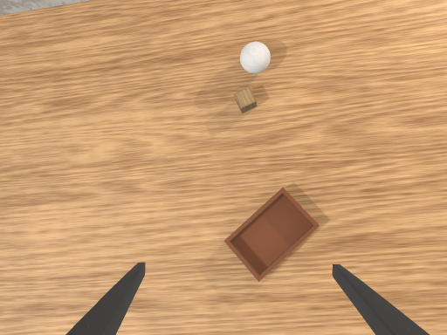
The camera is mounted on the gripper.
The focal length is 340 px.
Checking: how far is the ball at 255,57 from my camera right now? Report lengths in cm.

The depth is 45.8cm.

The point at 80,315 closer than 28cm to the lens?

No

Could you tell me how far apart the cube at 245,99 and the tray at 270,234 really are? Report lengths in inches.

It comes to 7.3in.

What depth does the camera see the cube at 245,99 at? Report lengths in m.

0.466m or so.

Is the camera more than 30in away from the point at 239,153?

No

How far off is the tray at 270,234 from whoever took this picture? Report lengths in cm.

Around 45.0cm.

